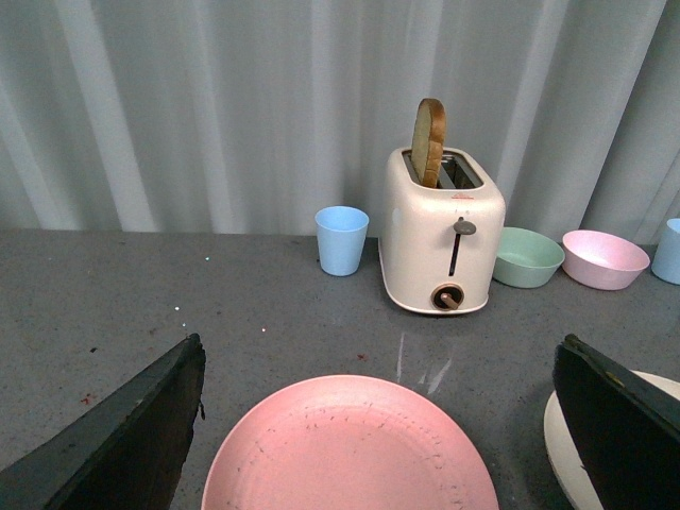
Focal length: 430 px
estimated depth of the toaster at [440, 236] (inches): 19
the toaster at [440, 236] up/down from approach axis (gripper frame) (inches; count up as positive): -6
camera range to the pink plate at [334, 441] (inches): 16
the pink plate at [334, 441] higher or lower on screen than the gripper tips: lower
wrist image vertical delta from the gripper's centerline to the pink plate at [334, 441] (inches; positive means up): -11
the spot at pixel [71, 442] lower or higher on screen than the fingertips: lower
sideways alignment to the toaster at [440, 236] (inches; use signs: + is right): +4
